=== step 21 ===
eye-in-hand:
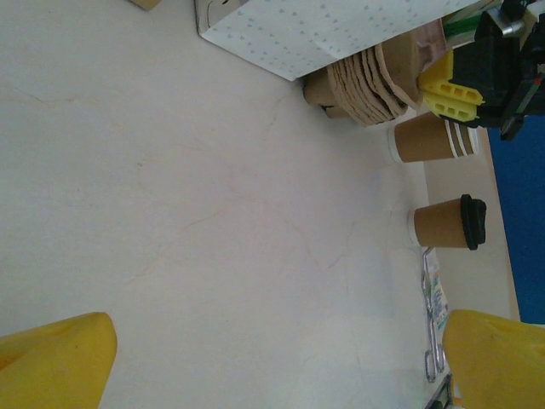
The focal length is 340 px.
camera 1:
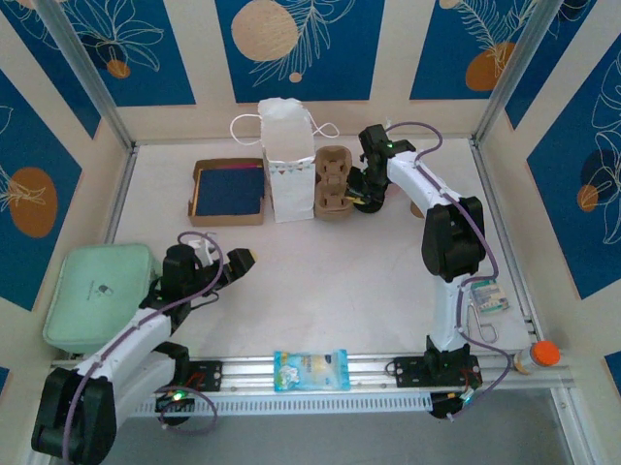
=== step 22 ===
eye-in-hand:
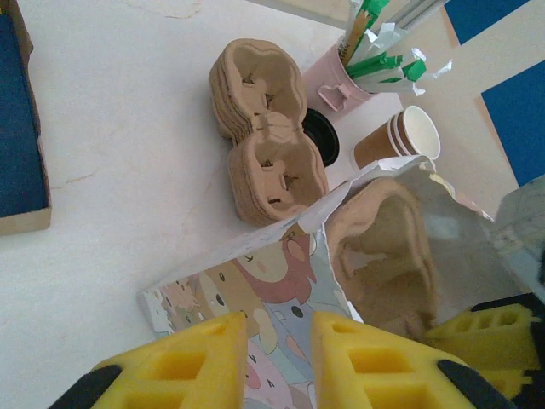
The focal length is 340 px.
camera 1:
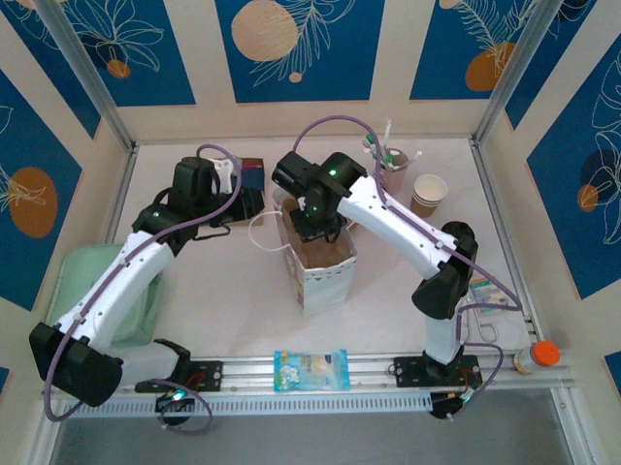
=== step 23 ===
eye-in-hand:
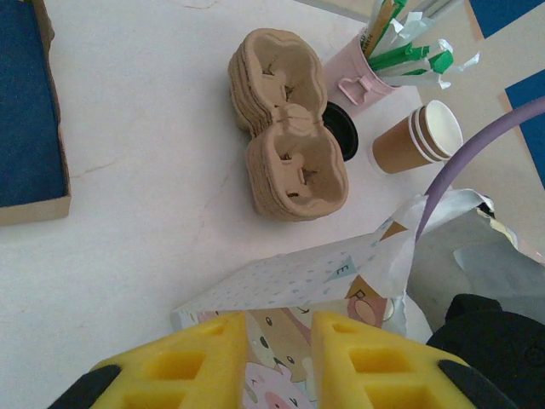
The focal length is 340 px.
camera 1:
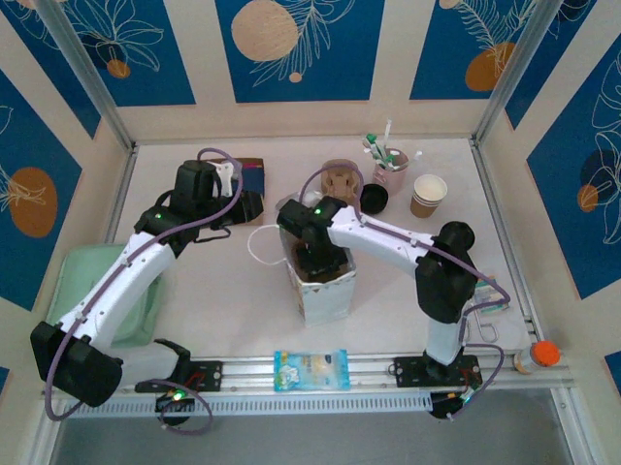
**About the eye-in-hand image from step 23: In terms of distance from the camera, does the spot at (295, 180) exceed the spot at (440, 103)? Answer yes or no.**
no

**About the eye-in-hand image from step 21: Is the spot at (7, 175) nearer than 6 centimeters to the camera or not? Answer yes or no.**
no

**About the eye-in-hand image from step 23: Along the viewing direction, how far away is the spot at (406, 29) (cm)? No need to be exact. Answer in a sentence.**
In camera coordinates, the spot at (406, 29) has a depth of 34 centimeters.

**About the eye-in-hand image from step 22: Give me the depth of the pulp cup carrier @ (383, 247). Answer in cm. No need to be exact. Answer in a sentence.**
The pulp cup carrier @ (383, 247) appears at a camera distance of 21 centimeters.

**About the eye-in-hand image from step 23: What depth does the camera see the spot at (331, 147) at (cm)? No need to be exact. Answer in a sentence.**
Looking through the camera, the spot at (331, 147) is about 39 centimeters away.

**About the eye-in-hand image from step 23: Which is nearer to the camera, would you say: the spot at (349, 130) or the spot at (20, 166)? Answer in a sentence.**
The nearer to the camera, of the spot at (349, 130) and the spot at (20, 166), is the spot at (20, 166).

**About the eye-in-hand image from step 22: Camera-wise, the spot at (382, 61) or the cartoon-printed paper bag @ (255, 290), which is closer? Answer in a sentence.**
The nearer to the camera, of the spot at (382, 61) and the cartoon-printed paper bag @ (255, 290), is the cartoon-printed paper bag @ (255, 290).

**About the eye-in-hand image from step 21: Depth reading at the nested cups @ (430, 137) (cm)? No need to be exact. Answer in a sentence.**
The nested cups @ (430, 137) lies at roughly 50 centimeters from the camera.

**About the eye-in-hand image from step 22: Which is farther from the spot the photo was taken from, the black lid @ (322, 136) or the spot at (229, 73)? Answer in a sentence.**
Looking at the black lid @ (322, 136) and the spot at (229, 73), the one further back is the black lid @ (322, 136).

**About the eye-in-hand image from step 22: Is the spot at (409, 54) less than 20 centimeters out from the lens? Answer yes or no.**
no

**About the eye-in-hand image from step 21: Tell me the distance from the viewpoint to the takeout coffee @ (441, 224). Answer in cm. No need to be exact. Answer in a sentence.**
From where the picture was taken, the takeout coffee @ (441, 224) is about 53 centimeters away.

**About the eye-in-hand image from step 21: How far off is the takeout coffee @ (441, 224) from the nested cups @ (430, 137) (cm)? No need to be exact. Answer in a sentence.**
The actual distance between the nested cups @ (430, 137) and the takeout coffee @ (441, 224) is close to 14 centimeters.

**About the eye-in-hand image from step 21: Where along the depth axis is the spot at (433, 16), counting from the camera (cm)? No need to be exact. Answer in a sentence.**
Along the camera's viewing axis, the spot at (433, 16) is 24 centimeters out.

